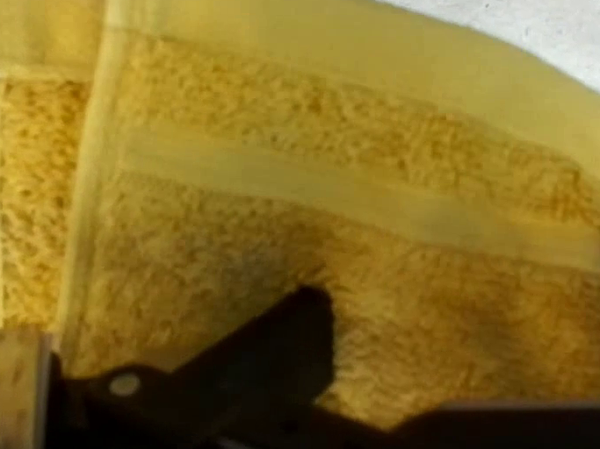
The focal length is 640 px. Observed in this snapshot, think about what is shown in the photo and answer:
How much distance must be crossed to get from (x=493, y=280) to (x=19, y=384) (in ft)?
0.286

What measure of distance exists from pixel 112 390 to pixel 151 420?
1.1cm

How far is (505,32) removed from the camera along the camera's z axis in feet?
2.747

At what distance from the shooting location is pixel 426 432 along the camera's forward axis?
8.8 cm

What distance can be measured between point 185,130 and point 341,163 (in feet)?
0.107

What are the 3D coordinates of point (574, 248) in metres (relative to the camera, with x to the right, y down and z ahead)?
(0.057, 0.005, 0.130)

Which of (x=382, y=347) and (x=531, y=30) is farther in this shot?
(x=531, y=30)

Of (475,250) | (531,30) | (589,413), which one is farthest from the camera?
(531,30)

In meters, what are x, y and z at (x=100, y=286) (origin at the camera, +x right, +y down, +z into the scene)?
(-0.040, 0.012, 0.136)

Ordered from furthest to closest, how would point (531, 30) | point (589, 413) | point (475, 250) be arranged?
point (531, 30) → point (475, 250) → point (589, 413)

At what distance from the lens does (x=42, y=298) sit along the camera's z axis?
14.4 centimetres

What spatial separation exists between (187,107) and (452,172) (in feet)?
0.186

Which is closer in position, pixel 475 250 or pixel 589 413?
pixel 589 413

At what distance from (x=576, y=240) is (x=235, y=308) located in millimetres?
72

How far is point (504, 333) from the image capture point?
0.132 meters

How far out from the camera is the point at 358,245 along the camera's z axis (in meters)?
0.133

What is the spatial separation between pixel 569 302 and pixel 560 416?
4.5cm

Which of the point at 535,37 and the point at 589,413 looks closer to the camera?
the point at 589,413

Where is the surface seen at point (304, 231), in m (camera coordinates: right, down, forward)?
(0.001, 0.001, 0.134)

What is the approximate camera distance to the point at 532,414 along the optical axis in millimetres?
89

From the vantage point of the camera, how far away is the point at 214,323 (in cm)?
13.6

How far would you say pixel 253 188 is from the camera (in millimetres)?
134

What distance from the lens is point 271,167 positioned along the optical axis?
13.4 cm
